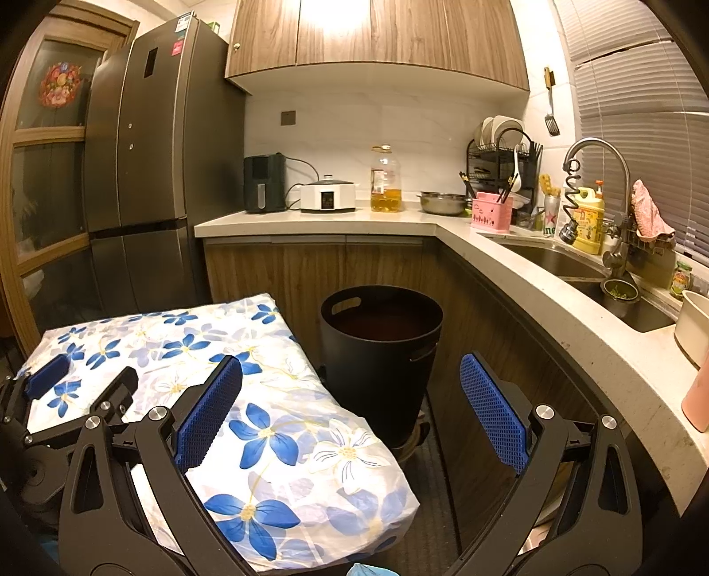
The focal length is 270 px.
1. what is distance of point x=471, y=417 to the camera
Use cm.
60.7 centimetres
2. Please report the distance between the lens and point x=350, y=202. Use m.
1.239 metres
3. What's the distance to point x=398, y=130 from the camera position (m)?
1.331 metres
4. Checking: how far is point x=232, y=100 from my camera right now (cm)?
110.2 centimetres
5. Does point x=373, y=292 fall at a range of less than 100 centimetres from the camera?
yes
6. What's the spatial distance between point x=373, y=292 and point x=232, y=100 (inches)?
51.7 inches
